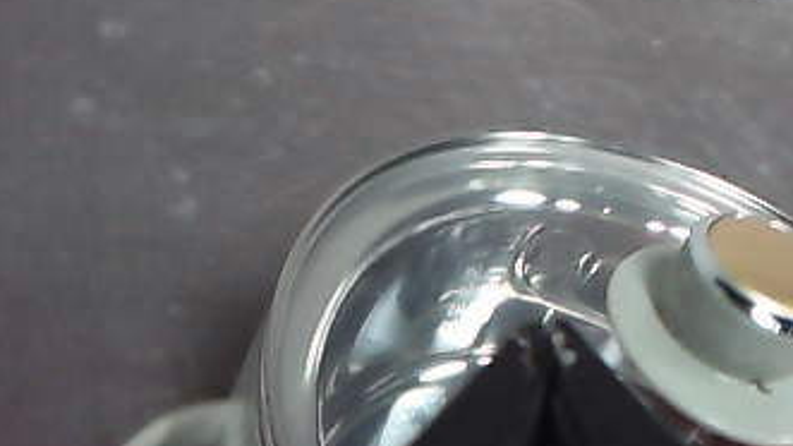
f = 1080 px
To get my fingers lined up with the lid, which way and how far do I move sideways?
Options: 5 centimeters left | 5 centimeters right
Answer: 5 centimeters right
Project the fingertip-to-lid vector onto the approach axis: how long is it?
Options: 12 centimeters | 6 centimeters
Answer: 12 centimeters
